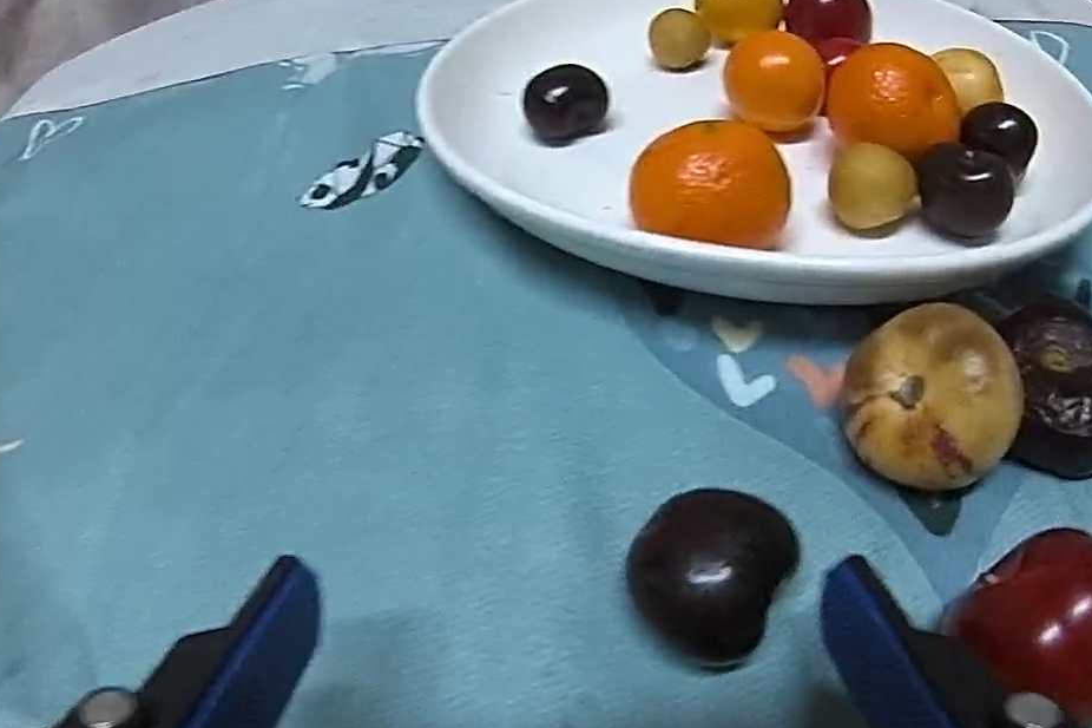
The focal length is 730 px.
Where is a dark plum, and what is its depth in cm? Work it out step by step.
Pixel: (711, 591)
Opposite edges: (667, 649), (745, 493)
Apparent span = sqrt((745 - 667)^2 + (649 - 493)^2) = 174 px
Real span ≈ 3.1 cm
Distance = focal length * real span / apparent span = 730 * 3.1 / 174 = 13.0 cm
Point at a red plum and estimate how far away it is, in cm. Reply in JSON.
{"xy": [1059, 627], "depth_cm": 9.3}
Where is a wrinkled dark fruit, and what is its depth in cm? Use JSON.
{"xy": [1071, 389], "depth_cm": 14.0}
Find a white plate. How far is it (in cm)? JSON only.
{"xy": [499, 136], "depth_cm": 25.7}
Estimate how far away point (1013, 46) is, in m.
0.252
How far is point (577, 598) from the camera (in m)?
0.142
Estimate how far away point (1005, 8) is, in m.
0.327
